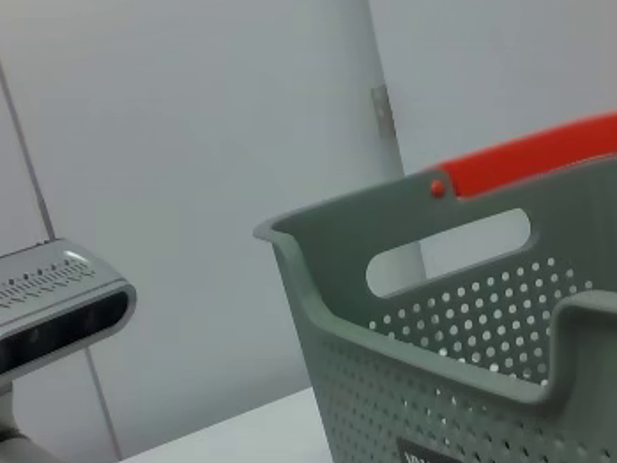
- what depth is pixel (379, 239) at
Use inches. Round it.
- 24 inches.
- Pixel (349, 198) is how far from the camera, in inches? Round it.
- 23 inches.
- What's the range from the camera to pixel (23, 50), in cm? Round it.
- 83 centimetres.
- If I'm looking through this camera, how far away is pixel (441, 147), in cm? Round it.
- 86 centimetres.
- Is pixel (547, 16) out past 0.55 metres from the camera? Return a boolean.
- True
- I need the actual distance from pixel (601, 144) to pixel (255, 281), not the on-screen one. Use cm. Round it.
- 37 centimetres.
